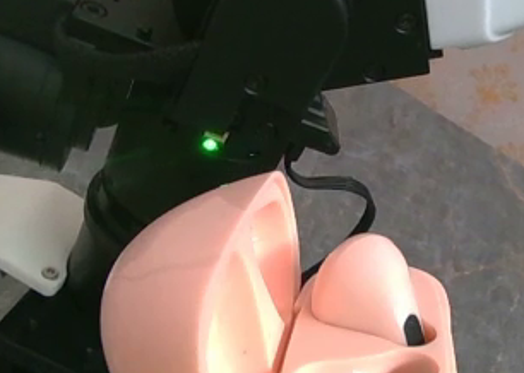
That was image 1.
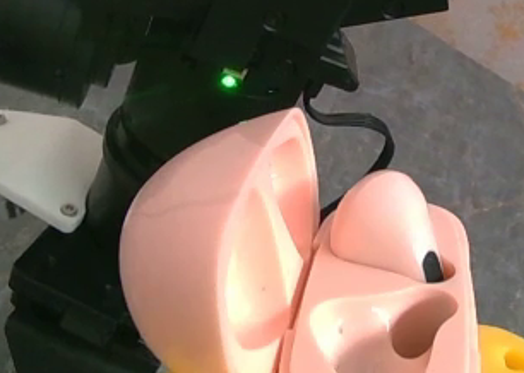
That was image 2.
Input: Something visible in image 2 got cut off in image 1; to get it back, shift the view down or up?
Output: down
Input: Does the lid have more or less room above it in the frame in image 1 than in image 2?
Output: more
